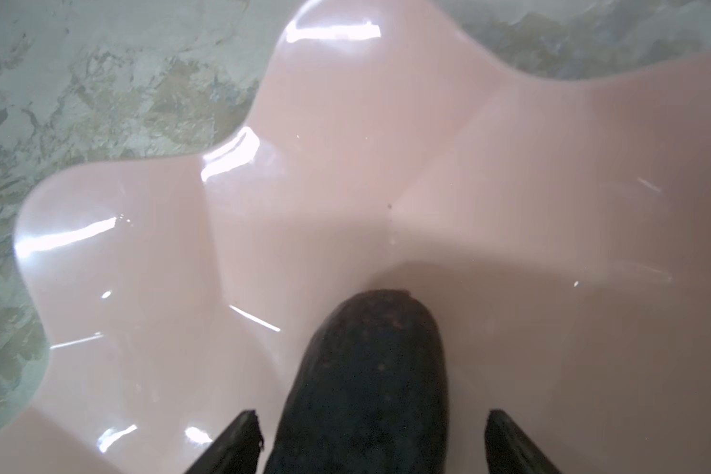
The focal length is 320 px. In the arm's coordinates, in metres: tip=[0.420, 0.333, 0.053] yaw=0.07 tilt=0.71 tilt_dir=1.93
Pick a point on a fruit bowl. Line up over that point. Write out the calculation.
Fruit bowl: at (127, 245)
Spot straight below the gripper: (369, 434)
Gap right in the picture ≈ -0.068 m
Gap up in the picture ≈ 0.053 m
Picture right, in the arm's axes = (cos(yaw), sin(yaw)) = (cos(0.07), sin(0.07)) = (0.998, 0.070)
Picture up, in the arm's axes = (-sin(yaw), cos(yaw)) = (-0.070, 0.998)
Move = gap right × picture right + gap up × picture up = -0.068 × (0.998, 0.070) + 0.053 × (-0.070, 0.998) = (-0.072, 0.048) m
Goal = tip + move = (0.420, 0.333) + (-0.072, 0.048) = (0.348, 0.381) m
Distance to move = √((-0.072)² + 0.048²) = 0.087 m
Already lined up (within 0.02 m)? 0.087 ≥ 0.02, so no
